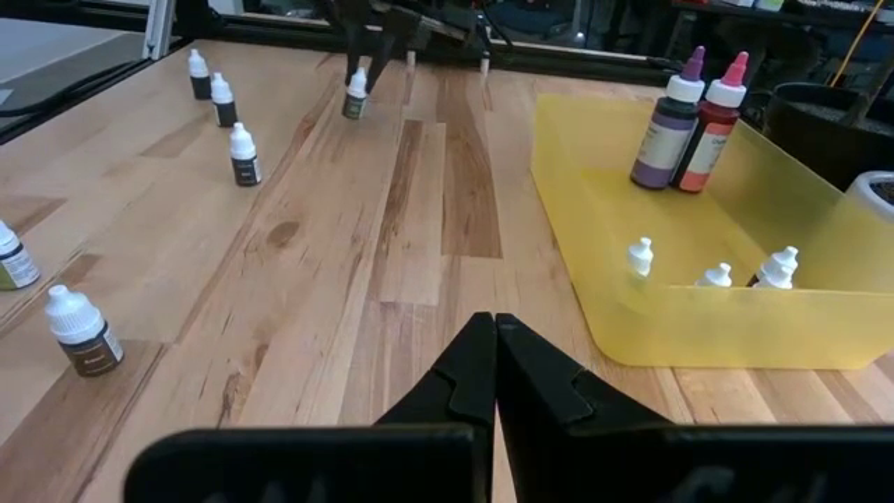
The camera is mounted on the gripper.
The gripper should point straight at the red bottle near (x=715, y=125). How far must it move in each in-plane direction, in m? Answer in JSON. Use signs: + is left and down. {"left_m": -0.222, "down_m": -0.023}
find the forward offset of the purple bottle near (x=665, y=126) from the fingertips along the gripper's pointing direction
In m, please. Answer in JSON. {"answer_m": 0.308}
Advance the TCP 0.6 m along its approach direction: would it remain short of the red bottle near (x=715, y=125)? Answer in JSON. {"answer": false}
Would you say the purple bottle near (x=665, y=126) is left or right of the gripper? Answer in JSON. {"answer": "right"}
